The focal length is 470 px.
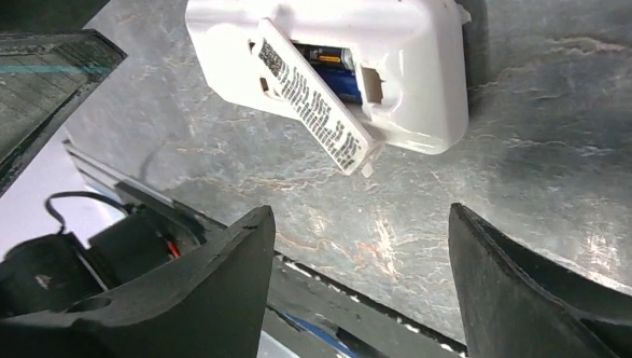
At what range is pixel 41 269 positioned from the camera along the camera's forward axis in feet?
1.345

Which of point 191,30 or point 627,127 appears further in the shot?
point 191,30

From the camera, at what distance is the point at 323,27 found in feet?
0.453

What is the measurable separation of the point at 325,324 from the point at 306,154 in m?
0.146

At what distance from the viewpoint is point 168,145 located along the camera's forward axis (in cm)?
36.9

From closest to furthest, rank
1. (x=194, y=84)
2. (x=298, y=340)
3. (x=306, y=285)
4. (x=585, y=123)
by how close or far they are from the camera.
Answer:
1. (x=585, y=123)
2. (x=194, y=84)
3. (x=306, y=285)
4. (x=298, y=340)

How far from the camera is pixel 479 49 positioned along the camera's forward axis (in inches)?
4.93

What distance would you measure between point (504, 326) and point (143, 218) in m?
0.436

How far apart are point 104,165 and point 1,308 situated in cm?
21.7

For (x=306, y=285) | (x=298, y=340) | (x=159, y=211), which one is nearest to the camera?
(x=306, y=285)

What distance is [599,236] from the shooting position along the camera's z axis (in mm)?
128

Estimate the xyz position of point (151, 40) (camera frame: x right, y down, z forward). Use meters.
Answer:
(-0.099, -0.084, 0.289)

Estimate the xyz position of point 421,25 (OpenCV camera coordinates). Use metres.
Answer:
(0.027, -0.039, 0.115)

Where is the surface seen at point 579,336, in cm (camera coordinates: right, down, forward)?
(3.3, 2.0, 5.6)

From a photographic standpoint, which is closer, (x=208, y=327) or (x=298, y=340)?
(x=208, y=327)

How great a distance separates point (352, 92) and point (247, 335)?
0.076 m

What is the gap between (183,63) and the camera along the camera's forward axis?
272 millimetres

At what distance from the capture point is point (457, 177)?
158 millimetres

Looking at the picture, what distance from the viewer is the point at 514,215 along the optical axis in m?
0.148

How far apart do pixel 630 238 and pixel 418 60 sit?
7.7 cm

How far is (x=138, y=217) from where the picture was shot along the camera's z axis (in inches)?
18.75

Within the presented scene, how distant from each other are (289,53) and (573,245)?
4.22 inches
